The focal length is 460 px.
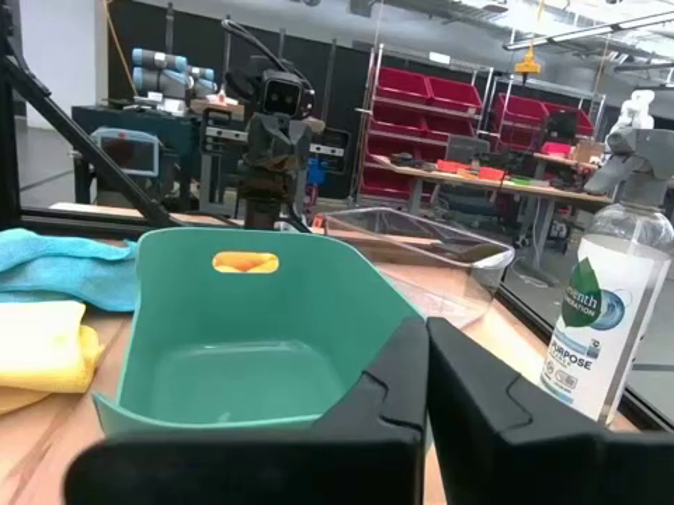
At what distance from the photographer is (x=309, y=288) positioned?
44.3 centimetres

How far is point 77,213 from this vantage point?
73.7 centimetres

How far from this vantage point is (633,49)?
4589 millimetres

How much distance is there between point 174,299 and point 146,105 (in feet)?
7.95

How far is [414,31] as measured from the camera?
186.96 inches

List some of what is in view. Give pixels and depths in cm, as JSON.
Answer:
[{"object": "teal tub", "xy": [246, 330], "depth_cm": 44.9}]

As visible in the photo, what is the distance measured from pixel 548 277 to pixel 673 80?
3.17 metres

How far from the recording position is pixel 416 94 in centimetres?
410.5

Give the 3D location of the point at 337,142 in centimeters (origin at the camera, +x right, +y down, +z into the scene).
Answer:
(0.3, -14.7, 61.0)

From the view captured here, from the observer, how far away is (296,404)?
383mm

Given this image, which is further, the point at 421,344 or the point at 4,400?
the point at 4,400

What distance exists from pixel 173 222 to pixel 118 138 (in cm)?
199.8

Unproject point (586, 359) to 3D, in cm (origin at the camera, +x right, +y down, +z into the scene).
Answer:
(21.4, 9.2, 36.8)

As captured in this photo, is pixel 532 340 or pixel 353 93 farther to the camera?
pixel 353 93

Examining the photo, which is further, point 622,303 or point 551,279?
point 551,279

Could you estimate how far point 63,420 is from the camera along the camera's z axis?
34.2 cm

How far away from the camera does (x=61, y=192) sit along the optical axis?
3.48m

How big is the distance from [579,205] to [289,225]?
10.508 feet
